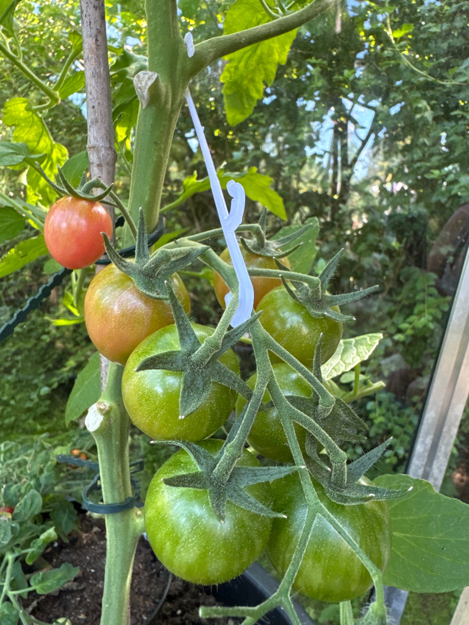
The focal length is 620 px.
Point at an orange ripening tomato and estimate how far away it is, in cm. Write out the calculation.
Location: (126, 312)
Opposite edges: (87, 324), (188, 294)
Span in the image = sqrt((188 - 87)**2 + (324 - 294)**2) = 105 px
Actual span ~ 3.8 cm
Depth = focal length * actual span / span in the image = 620 * 3.8 / 105 = 22.4 cm
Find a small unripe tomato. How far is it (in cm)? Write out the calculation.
Location: (327, 543)
Opposite edges: (273, 507), (383, 570)
Span in the image = sqrt((383 - 273)**2 + (570 - 507)**2) = 127 px
Actual span ~ 3.9 cm
Depth = focal length * actual span / span in the image = 620 * 3.9 / 127 = 19.0 cm
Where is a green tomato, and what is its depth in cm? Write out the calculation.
Location: (199, 525)
Opposite edges: (154, 475), (246, 567)
Span in the image = sqrt((246 - 154)**2 + (567 - 475)**2) = 130 px
Actual span ~ 3.9 cm
Depth = focal length * actual span / span in the image = 620 * 3.9 / 130 = 18.6 cm
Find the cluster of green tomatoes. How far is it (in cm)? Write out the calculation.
Location: (163, 419)
Opposite edges: (69, 197), (332, 600)
Span in the image = sqrt((332 - 69)**2 + (600 - 197)**2) = 481 px
Actual span ~ 15.4 cm
Depth = focal length * actual span / span in the image = 620 * 15.4 / 481 = 19.9 cm
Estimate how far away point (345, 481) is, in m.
0.187
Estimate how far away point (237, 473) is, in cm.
18.1
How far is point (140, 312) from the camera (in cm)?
22.0
